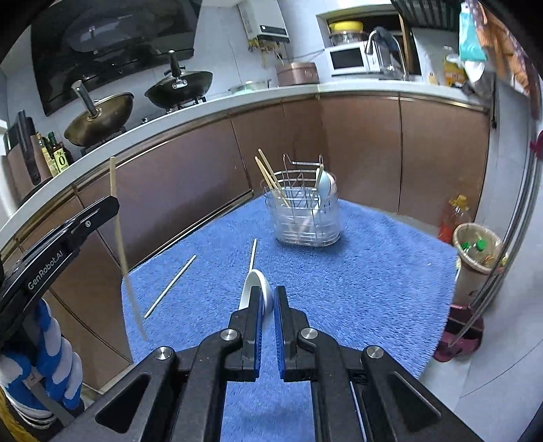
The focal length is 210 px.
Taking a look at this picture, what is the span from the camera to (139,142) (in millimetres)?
496

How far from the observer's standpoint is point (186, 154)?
61.9 centimetres

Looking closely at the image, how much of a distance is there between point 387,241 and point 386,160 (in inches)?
29.56

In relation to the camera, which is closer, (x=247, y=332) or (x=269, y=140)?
(x=247, y=332)

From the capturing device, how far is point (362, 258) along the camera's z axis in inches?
14.58

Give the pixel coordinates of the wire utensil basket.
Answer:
[307,212]

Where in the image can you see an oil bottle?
[456, 214]

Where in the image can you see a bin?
(478, 254)

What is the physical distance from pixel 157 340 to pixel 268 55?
186.5 centimetres

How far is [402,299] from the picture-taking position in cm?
27.4

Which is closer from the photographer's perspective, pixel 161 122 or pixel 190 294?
pixel 190 294

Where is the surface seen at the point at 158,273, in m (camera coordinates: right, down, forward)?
(-0.271, 0.123, 0.450)

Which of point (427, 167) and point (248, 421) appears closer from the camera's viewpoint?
point (248, 421)

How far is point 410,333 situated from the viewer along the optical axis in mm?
223

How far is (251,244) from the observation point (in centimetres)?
47.7

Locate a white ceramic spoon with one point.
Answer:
[267, 295]

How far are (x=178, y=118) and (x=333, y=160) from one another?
90.3 centimetres

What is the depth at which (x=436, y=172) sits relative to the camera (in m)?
0.773

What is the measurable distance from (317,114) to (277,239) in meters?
0.881

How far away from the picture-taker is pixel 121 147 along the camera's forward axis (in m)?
0.458

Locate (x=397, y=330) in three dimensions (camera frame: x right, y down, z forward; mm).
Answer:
(181, 151, 234)
